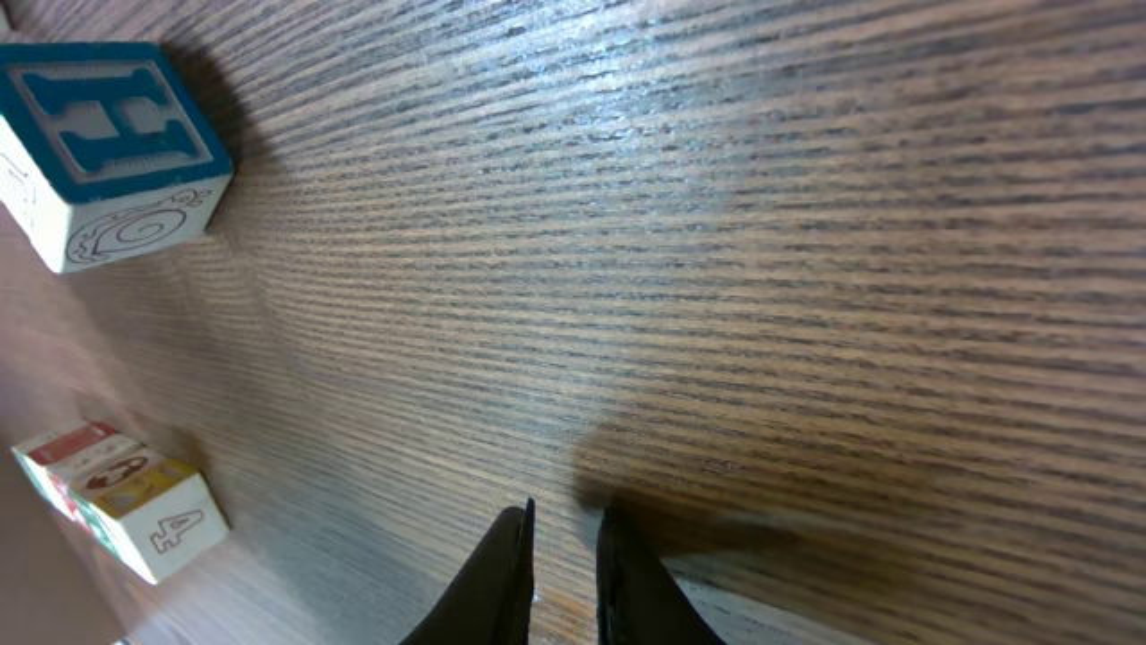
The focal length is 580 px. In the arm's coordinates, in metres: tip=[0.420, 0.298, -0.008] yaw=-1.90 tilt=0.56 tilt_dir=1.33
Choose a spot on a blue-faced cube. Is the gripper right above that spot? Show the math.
Blue-faced cube: pixel (117, 171)
Where the gripper would land: (584, 511)
Offset right in the image ≈ -0.085 m
Offset up in the image ≈ 0.051 m
Image right, in the arm's axes = (cos(yaw), sin(yaw)) = (cos(-1.90), sin(-1.90)) = (-0.323, -0.946)
Image up, in the arm's axes = (-sin(yaw), cos(yaw)) = (0.946, -0.323)
Move = offset right · image right + offset up · image up = -0.085 · (-0.323, -0.946) + 0.051 · (0.946, -0.323) = (0.076, 0.064) m
New position = tip + move = (0.420, 0.298) + (0.076, 0.064) = (0.496, 0.362) m
Distance to move = √(0.076² + 0.064²) = 0.099 m
Lined up (within 0.02 m)? 0.099 ≥ 0.02, so no
